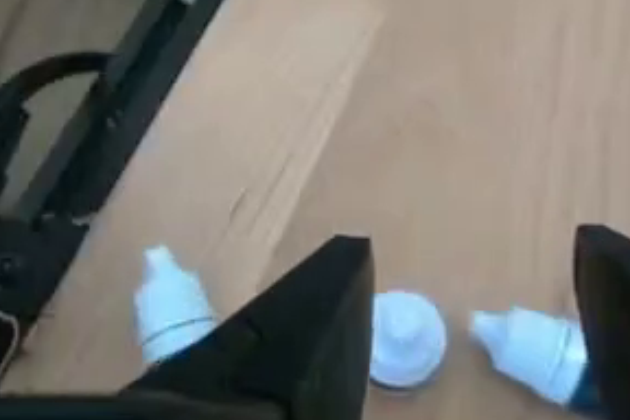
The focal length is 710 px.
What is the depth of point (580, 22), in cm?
19.9
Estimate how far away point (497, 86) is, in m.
0.190
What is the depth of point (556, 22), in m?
0.199
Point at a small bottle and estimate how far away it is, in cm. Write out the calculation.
Position in the image: (532, 342)
Edge pixels: (530, 387), (559, 317)
Apparent size = √((559 − 530)² + (387 − 317)²) = 76 px
Real size ≈ 1.6 cm
Distance from the camera = focal length × real size ÷ apparent size = 710 × 1.6 ÷ 76 = 14.9 cm
